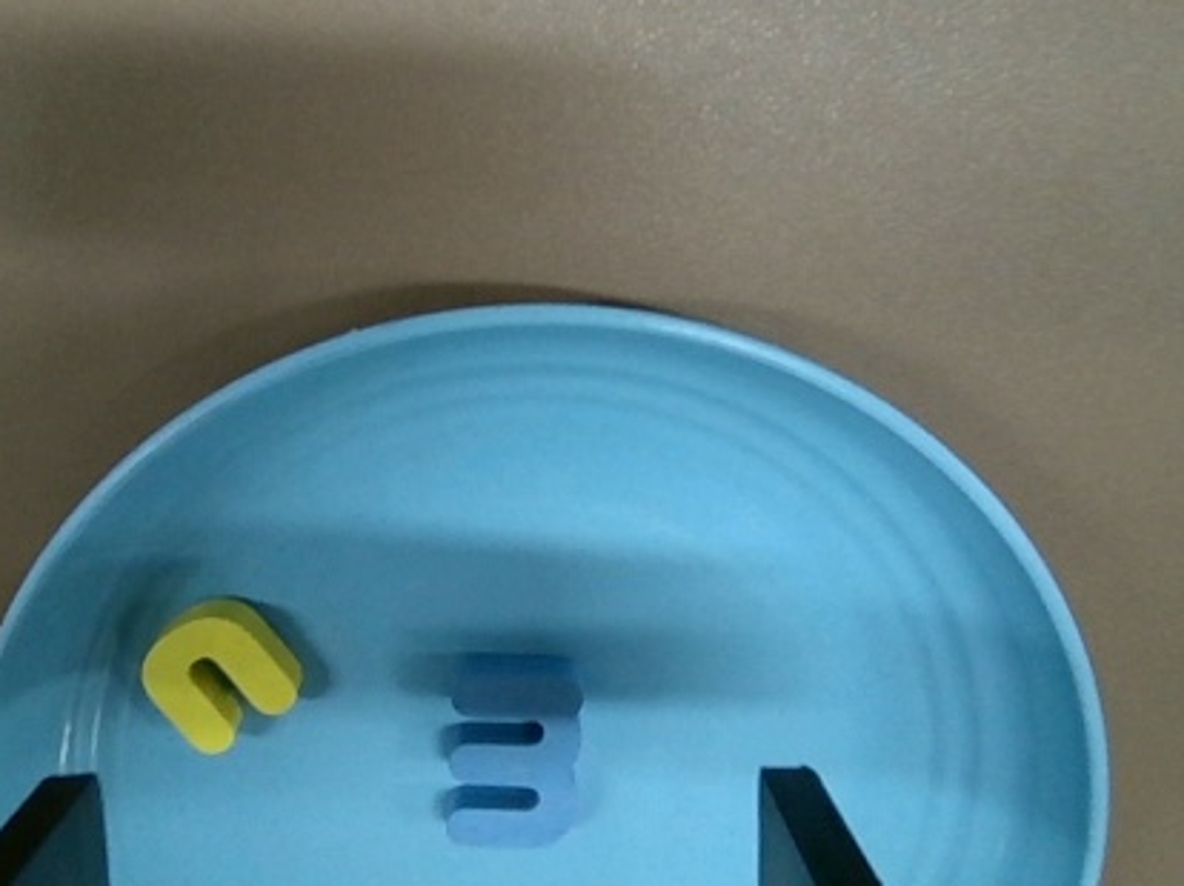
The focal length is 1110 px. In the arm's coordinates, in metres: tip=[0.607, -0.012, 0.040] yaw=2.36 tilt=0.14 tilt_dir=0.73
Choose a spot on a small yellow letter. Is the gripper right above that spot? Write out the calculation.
Small yellow letter: at (224, 673)
Where the gripper would land: (447, 651)
Error right in the image ~ -0.042 m
Error up in the image ~ -0.003 m
Image right, in the arm's axes = (cos(yaw), sin(yaw)) = (cos(2.36), sin(2.36)) = (-0.710, 0.704)
Image up, in the arm's axes = (-sin(yaw), cos(yaw)) = (-0.704, -0.710)
Move = error right * image right + error up * image up = -0.042 * (-0.710, 0.704) + (-0.003) * (-0.704, -0.710) = (0.032, -0.027) m
Target = tip + move = (0.607, -0.012) + (0.032, -0.027) = (0.639, -0.039) m
Distance to move = sqrt(0.032**2 + (-0.027)**2) = 0.042 m
Lined up (within 0.02 m)? 0.042 >= 0.02, so no
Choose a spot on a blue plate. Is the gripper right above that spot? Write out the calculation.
Blue plate: at (876, 547)
Where the gripper would land: (447, 651)
Error right in the image ~ 0.076 m
Error up in the image ~ 0.022 m
Image right, in the arm's axes = (cos(yaw), sin(yaw)) = (cos(2.36), sin(2.36)) = (-0.710, 0.704)
Image up, in the arm's axes = (-sin(yaw), cos(yaw)) = (-0.704, -0.710)
Move = error right * image right + error up * image up = 0.076 * (-0.710, 0.704) + 0.022 * (-0.704, -0.710) = (-0.069, 0.038) m
Target = tip + move = (0.607, -0.012) + (-0.069, 0.038) = (0.538, 0.026) m
Distance to move = sqrt((-0.069)**2 + 0.038**2) = 0.079 m
Lined up (within 0.02 m)? 0.079 >= 0.02, so no
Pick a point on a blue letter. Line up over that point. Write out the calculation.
Blue letter: at (513, 750)
Where the gripper would land: (447, 651)
Error right in the image ~ 0.012 m
Error up in the image ~ -0.016 m
Image right, in the arm's axes = (cos(yaw), sin(yaw)) = (cos(2.36), sin(2.36)) = (-0.710, 0.704)
Image up, in the arm's axes = (-sin(yaw), cos(yaw)) = (-0.704, -0.710)
Move = error right * image right + error up * image up = 0.012 * (-0.710, 0.704) + (-0.016) * (-0.704, -0.710) = (0.003, 0.020) m
Target = tip + move = (0.607, -0.012) + (0.003, 0.020) = (0.610, 0.008) m
Distance to move = sqrt(0.003**2 + 0.020**2) = 0.02022 m
Lined up before the move (within 0.02 m)? 0.02022 >= 0.02, so no
